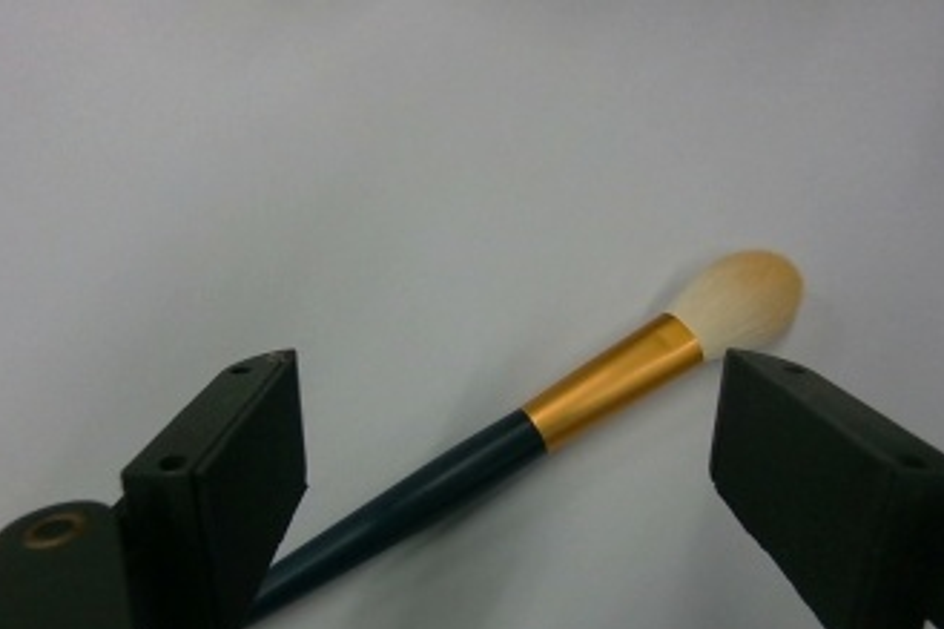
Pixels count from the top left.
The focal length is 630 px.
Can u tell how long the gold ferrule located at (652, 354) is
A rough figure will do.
2 inches
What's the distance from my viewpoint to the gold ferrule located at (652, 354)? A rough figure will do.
6 inches
